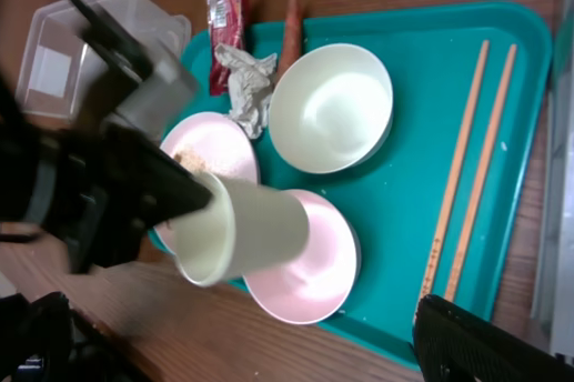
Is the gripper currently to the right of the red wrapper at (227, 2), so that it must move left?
yes
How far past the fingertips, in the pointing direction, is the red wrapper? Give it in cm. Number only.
41.0
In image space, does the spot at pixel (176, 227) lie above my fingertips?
yes
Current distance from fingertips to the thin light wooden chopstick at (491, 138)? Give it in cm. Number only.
27.9
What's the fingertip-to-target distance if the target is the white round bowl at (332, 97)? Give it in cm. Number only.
30.1
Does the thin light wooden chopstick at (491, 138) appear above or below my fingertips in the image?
above
